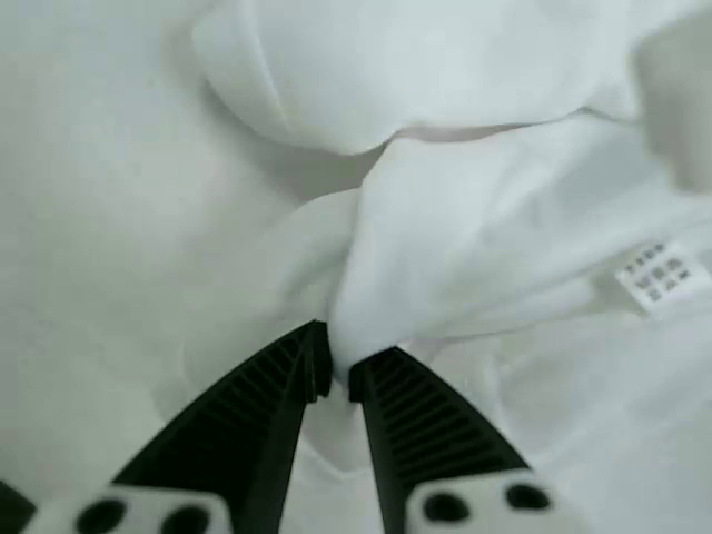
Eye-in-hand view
What's nearer the camera in this picture, the spot at pixel (110, 277) or the shirt at (467, 223)?
That's the shirt at (467, 223).
Which is the far one, the spot at pixel (257, 183) or the spot at pixel (649, 514)?
The spot at pixel (649, 514), I'd say.
What's the length of the vector from the spot at pixel (574, 179) to the spot at pixel (257, 183)? Round it.
Straight line: 4 inches.
